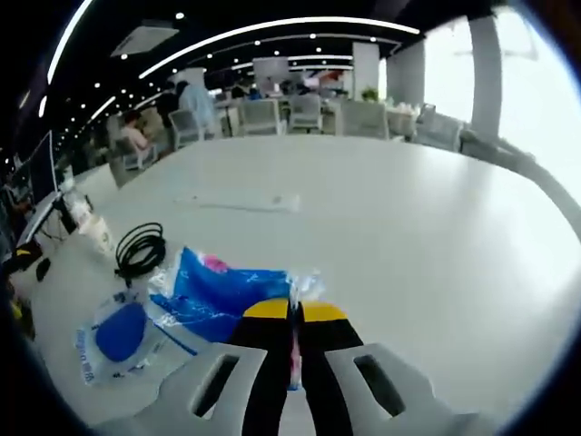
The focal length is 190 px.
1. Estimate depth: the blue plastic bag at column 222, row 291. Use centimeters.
About 12.1 centimeters from the camera.
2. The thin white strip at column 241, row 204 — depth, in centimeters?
36.6 centimeters, roughly.
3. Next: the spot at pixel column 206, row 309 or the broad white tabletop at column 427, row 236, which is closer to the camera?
The spot at pixel column 206, row 309, by the look of it.
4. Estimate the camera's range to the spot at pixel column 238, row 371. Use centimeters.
The camera is 4.5 centimeters from the spot at pixel column 238, row 371.
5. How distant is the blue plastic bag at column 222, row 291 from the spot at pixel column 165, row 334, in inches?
Roughly 5.1 inches.
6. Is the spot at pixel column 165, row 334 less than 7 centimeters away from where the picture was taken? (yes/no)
No
